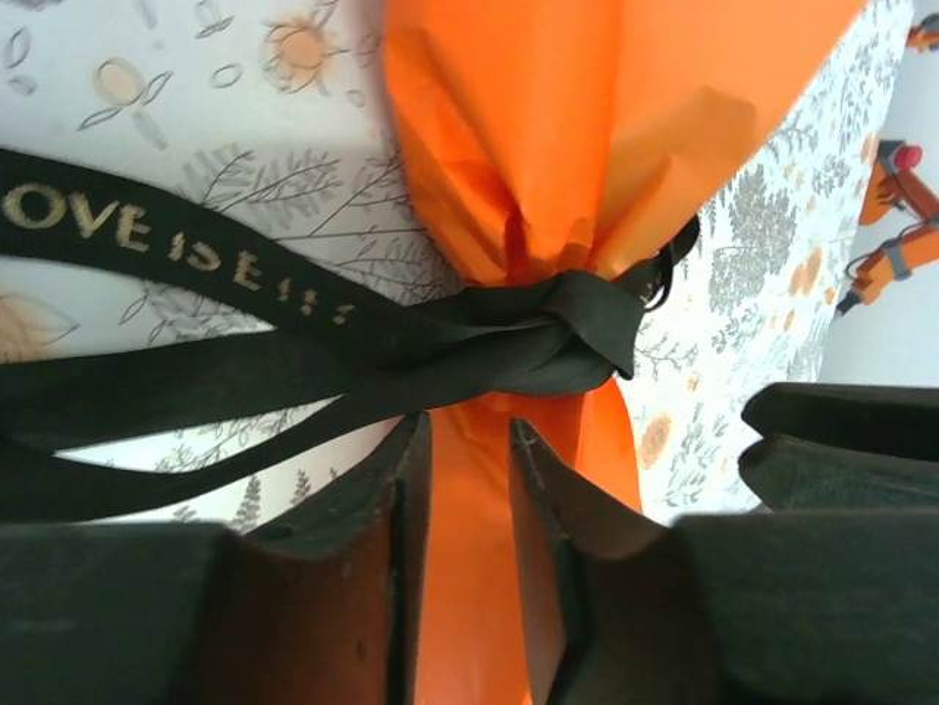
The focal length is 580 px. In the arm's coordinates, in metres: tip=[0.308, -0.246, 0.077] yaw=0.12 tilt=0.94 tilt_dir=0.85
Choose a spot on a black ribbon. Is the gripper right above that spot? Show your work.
Black ribbon: at (572, 331)
Going straight down, the gripper lands at: (439, 414)
Gap right in the picture ≈ 0.037 m
Gap up in the picture ≈ 0.020 m
Picture right, in the arm's axes = (cos(yaw), sin(yaw)) = (cos(0.12), sin(0.12)) = (0.993, 0.120)
Picture up, in the arm's axes = (-sin(yaw), cos(yaw)) = (-0.120, 0.993)
Move = gap right × picture right + gap up × picture up = 0.037 × (0.993, 0.120) + 0.020 × (-0.120, 0.993) = (0.034, 0.024) m
Goal = tip + move = (0.308, -0.246) + (0.034, 0.024) = (0.342, -0.222) m
Distance to move = √(0.034² + 0.024²) = 0.042 m
Lined up (within 0.02 m)? 0.042 ≥ 0.02, so no
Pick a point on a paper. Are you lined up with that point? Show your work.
Paper: at (470, 588)
Going straight down, the gripper lands at: (439, 414)
Gap right in the picture ≈ 0.004 m
Gap up in the picture ≈ -0.055 m
Picture right, in the arm's axes = (cos(yaw), sin(yaw)) = (cos(0.12), sin(0.12)) = (0.993, 0.120)
Picture up, in the arm's axes = (-sin(yaw), cos(yaw)) = (-0.120, 0.993)
Move = gap right × picture right + gap up × picture up = 0.004 × (0.993, 0.120) + (-0.055) × (-0.120, 0.993) = (0.011, -0.054) m
Goal = tip + move = (0.308, -0.246) + (0.011, -0.054) = (0.319, -0.300) m
Distance to move = √(0.011² + (-0.054)²) = 0.055 m
Lined up (within 0.02 m)? 0.055 ≥ 0.02, so no
